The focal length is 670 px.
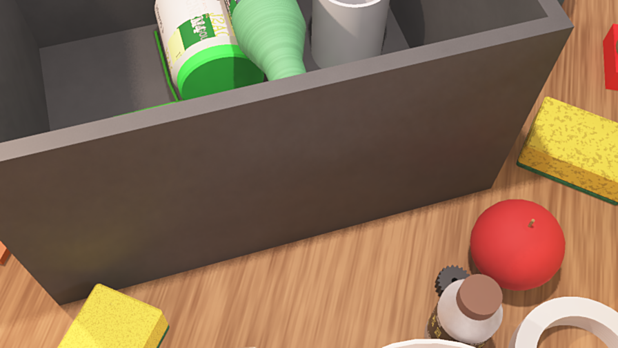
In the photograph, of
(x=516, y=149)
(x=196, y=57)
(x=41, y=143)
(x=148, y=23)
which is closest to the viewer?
(x=41, y=143)

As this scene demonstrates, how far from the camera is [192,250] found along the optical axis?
0.56 meters

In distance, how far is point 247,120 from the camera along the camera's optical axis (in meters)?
0.42

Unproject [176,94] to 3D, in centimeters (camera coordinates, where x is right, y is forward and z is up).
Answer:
(-13.3, 67.8, 8.0)

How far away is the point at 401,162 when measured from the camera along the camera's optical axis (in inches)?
21.03

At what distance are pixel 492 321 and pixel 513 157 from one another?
217mm

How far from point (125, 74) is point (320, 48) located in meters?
0.20

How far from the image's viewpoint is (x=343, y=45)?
652 mm

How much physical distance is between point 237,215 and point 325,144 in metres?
0.10

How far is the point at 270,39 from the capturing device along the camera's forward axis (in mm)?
537

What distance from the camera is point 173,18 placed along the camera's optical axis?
24.63 inches

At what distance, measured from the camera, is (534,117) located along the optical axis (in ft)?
2.20

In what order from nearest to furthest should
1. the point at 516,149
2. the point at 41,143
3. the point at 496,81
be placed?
1. the point at 41,143
2. the point at 496,81
3. the point at 516,149

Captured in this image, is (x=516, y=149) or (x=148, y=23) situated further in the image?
(x=148, y=23)

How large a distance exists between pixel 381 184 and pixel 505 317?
0.514ft

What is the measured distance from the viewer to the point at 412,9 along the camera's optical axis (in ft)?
2.23

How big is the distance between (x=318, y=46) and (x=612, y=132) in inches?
11.43

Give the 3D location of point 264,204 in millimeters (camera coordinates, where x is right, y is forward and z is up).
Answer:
(-35, 524, -23)

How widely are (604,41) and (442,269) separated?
33.4cm

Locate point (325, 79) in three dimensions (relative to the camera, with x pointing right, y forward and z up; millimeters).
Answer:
(10, 418, 59)

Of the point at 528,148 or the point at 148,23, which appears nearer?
the point at 528,148

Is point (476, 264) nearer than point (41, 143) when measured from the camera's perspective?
No

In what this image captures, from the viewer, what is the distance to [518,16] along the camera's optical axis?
0.48m
